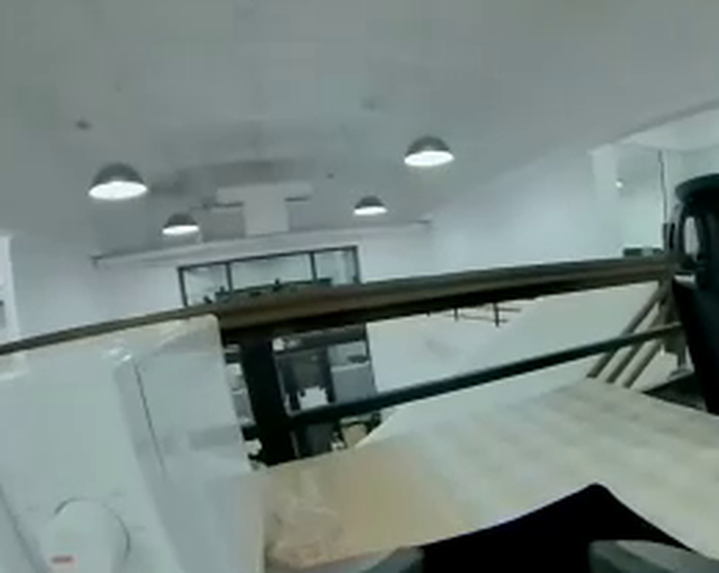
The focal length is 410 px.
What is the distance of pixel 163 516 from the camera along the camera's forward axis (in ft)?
0.619

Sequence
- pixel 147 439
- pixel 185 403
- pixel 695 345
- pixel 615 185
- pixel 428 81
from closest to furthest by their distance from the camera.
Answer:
1. pixel 147 439
2. pixel 185 403
3. pixel 695 345
4. pixel 615 185
5. pixel 428 81

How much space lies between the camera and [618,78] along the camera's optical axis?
3.071 meters

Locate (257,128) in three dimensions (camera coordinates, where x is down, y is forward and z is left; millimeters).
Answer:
(-1907, 5208, 1282)

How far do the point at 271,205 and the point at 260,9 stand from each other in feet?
10.608

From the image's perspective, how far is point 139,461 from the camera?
0.605ft

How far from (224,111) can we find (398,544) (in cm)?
512.0

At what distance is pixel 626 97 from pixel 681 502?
3.875 m

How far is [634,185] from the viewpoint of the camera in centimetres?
443.3

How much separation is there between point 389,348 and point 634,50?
5.829 meters

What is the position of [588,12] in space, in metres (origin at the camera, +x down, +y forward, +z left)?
(-2.602, 3.113, -1.854)

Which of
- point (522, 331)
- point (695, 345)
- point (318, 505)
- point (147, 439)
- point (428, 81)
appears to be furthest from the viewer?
point (428, 81)

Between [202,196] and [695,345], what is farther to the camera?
[202,196]

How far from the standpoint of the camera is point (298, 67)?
4140mm

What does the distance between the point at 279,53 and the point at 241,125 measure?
1.375 m

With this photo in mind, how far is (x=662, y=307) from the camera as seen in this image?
9.034ft

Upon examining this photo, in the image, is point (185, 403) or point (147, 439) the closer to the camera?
point (147, 439)

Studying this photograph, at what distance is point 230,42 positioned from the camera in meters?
3.638

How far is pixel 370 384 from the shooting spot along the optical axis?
7490 mm

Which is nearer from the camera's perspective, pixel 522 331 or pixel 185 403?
pixel 185 403

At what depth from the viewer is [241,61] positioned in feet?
12.892

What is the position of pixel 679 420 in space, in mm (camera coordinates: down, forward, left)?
(205, 495, -488)

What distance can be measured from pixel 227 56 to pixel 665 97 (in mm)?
3834
